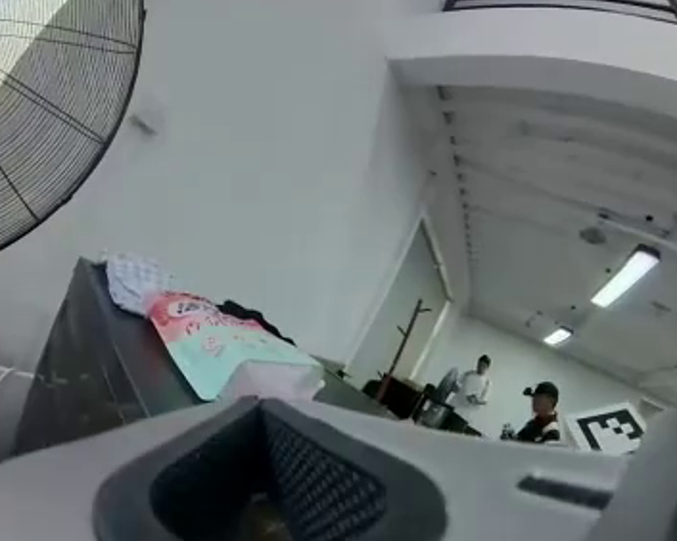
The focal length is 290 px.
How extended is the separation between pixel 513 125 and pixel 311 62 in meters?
1.498

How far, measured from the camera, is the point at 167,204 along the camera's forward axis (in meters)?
0.767

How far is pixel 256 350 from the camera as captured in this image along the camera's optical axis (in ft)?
0.977

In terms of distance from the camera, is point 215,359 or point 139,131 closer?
point 215,359

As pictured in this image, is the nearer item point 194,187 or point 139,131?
point 139,131

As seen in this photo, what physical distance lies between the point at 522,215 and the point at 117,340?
3.162m

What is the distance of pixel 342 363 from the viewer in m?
2.201

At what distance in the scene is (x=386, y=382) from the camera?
90.60 inches

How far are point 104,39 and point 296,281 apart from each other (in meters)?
1.212

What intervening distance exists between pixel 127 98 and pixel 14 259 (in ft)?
1.724

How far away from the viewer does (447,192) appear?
2.747 meters

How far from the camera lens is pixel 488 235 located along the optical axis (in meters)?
3.298

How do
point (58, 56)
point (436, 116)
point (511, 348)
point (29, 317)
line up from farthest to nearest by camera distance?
point (511, 348), point (436, 116), point (29, 317), point (58, 56)

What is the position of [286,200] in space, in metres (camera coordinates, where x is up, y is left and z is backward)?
(0.294, 0.209, -1.176)

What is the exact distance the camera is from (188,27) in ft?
2.015

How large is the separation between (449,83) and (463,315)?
4.661 meters

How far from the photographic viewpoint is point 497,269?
391.0 cm

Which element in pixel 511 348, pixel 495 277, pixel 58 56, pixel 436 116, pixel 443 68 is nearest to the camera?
pixel 58 56

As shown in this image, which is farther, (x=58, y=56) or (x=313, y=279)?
(x=313, y=279)

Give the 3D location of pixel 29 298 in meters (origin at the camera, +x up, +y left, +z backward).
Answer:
(-0.087, 0.813, -0.495)

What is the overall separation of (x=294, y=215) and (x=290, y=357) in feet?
3.217

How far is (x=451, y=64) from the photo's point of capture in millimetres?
1325

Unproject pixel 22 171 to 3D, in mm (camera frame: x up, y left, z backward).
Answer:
(174, 529, -290)
